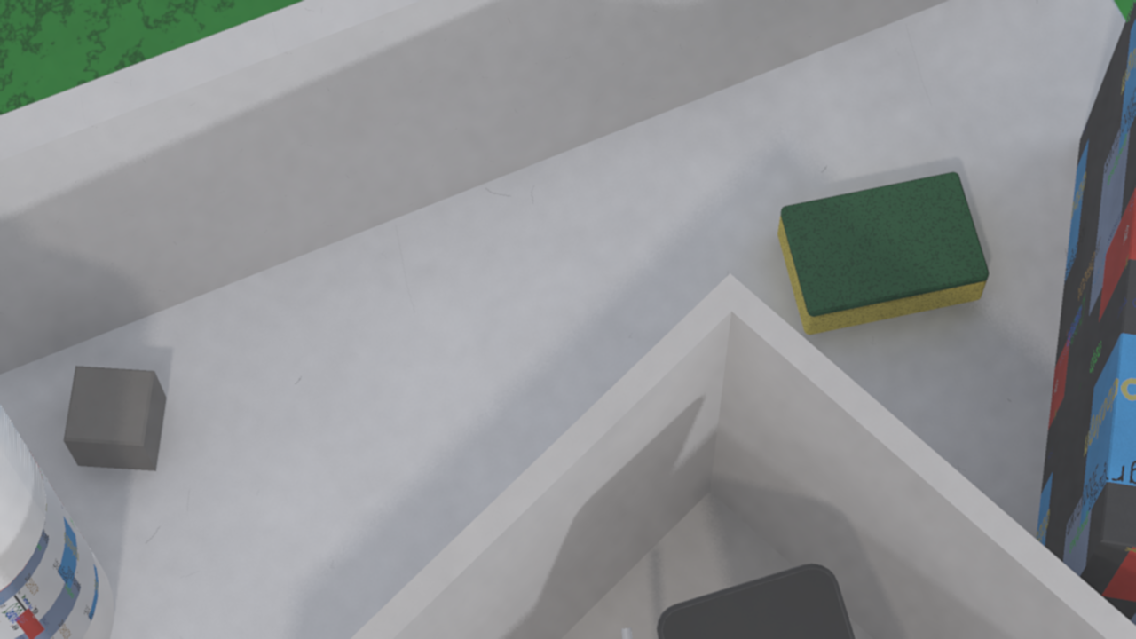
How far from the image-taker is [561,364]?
3.976 feet

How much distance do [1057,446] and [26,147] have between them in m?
0.479

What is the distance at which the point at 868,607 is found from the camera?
1125mm

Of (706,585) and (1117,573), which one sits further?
(706,585)

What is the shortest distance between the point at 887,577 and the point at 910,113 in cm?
28.8

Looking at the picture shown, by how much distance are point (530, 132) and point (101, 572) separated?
294 mm

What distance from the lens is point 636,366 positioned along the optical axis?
974 mm

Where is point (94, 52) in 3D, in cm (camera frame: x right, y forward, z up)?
(-40.4, 213.8, 22.8)

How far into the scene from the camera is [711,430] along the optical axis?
1.099m

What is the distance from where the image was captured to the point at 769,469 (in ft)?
3.577

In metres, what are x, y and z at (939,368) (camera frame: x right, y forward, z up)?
(0.179, 1.208, -0.024)

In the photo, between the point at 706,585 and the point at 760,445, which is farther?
the point at 706,585

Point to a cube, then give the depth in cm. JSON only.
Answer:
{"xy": [115, 418], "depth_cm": 116.4}

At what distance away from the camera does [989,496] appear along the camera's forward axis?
1.183 metres

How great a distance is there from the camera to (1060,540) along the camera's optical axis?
42.74 inches

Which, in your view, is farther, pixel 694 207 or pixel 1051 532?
pixel 694 207

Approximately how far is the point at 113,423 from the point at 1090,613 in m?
0.470

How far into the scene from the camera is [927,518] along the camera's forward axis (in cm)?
98.3
